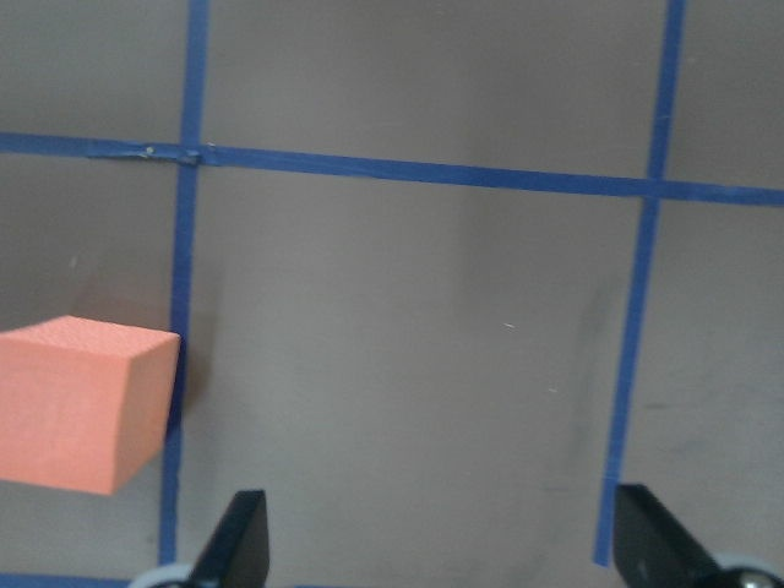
> would 10 centimeters of forward travel leave the gripper short of the orange block located at (86, 385)
no
> Would the jaws have to travel up or down in the wrist-cam image to be aimed directly at the orange block located at (86, 385)?
up
> Left or right: where is the orange block located at (86, 385) relative to the jaws?
left
